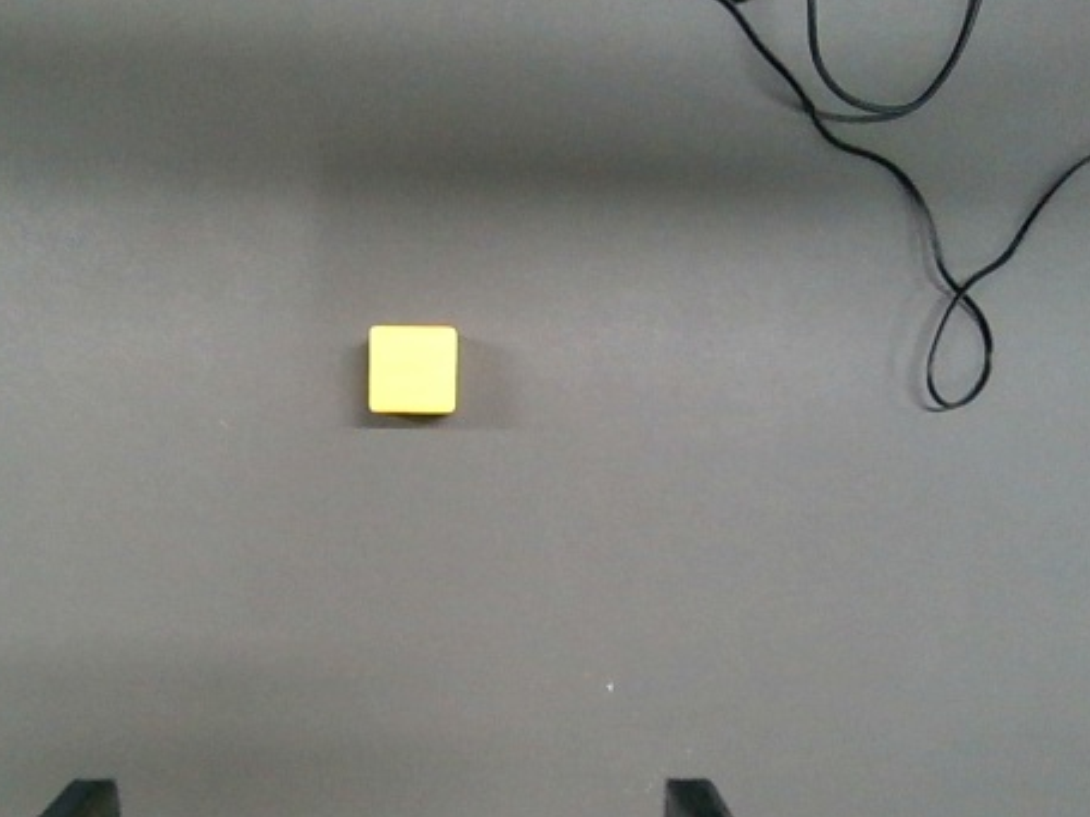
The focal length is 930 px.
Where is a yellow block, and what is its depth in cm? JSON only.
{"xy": [410, 355], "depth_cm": 54.4}
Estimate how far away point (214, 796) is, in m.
0.618
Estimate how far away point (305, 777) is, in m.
0.615
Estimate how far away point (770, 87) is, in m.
0.570
